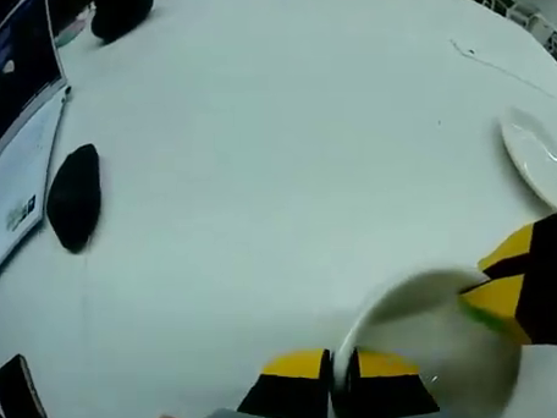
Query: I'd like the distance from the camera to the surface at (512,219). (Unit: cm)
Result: The depth is 17.0 centimetres.
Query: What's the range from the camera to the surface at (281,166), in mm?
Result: Roughly 198 millimetres.
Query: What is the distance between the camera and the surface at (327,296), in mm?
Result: About 157 millimetres from the camera.
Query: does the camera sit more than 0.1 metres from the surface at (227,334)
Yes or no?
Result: yes
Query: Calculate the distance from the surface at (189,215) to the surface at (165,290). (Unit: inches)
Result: approx 2.2 inches
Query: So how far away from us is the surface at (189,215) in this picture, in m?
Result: It's 0.185 metres away.
